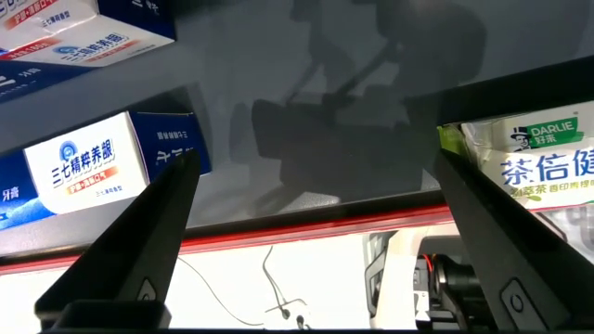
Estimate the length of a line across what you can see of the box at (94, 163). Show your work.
Physical span ≈ 3.8 cm
Edges: (83, 128), (107, 202)
Span in pixels = √((107 − 83)² + (202 − 128)²) = 78 px
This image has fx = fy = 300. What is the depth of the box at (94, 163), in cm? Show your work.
Distance = focal length × physical span / span in pixels = 300 × 3.8 / 78 = 14.6 cm
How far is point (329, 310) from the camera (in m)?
1.123
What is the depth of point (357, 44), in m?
0.167
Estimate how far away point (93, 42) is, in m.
0.163
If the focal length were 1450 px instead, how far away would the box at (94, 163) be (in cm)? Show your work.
Distance = focal length × physical span / span in pixels = 1450 × 3.8 / 78 = 70.6 cm
